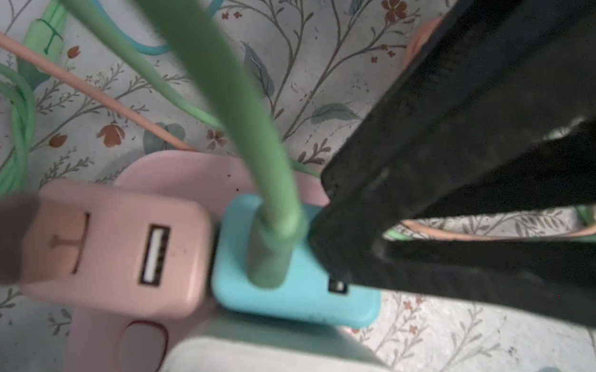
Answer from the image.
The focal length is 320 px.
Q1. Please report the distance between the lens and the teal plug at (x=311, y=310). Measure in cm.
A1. About 7.3 centimetres.

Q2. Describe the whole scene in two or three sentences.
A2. A black gripper reaches in from the right over a blue USB adapter with a thick green cable going into it. A pink adapter with a USB port sits beside it, over a pink base. More green and orange cables lie around on a white cloth printed with leaves and flowers.

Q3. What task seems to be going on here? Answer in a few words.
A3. Handling plugs and charging cables

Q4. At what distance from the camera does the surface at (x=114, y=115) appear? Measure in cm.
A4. About 15.0 centimetres.

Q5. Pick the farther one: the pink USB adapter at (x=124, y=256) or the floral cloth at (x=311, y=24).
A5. The floral cloth.

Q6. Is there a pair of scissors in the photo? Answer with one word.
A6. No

